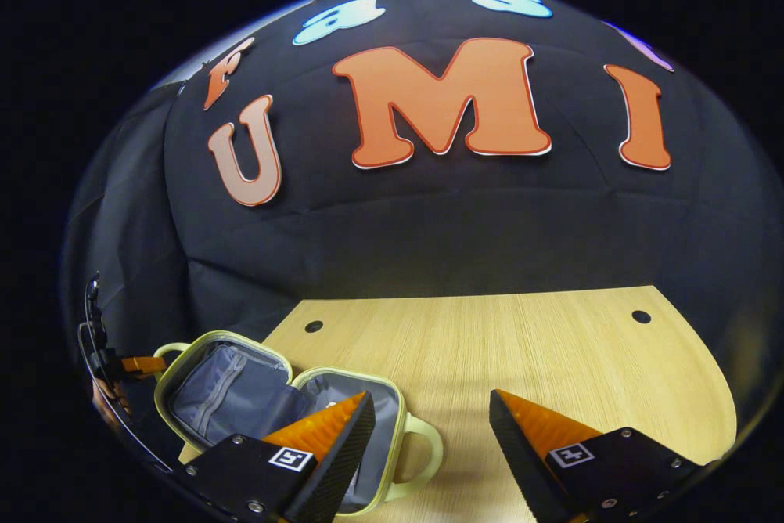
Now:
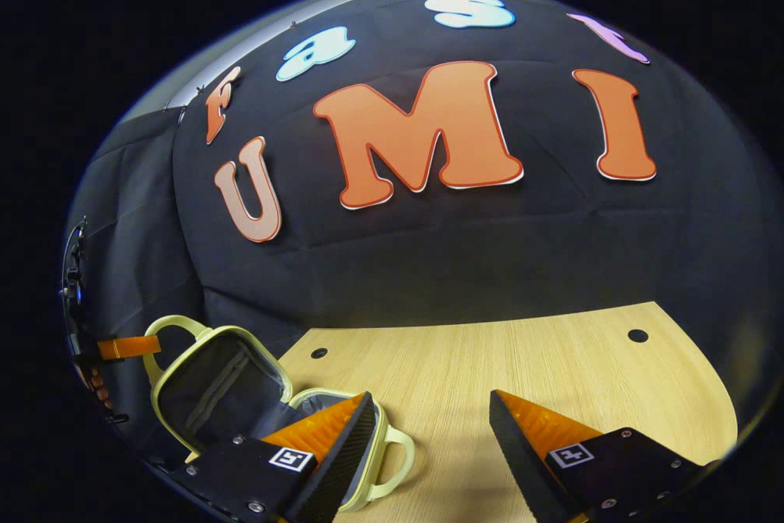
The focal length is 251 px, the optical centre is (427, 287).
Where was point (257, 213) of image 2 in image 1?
[252, 175]
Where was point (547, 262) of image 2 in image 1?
[561, 238]
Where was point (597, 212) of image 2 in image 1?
[613, 194]
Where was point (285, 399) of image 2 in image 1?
[287, 381]
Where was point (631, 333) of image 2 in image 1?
[634, 314]
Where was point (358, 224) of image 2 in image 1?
[368, 187]
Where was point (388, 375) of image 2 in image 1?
[393, 349]
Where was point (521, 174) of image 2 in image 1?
[548, 147]
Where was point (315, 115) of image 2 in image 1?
[334, 73]
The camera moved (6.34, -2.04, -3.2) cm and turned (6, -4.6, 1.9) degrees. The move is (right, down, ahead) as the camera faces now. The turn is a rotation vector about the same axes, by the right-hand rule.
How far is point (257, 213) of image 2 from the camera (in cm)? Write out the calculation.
Match in image 1: (252, 175)
Lens distortion: too large to triangulate
Depth: about 52.1 cm
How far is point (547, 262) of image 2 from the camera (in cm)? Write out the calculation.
Match in image 1: (561, 238)
Lens distortion: too large to triangulate
Depth: about 49.1 cm
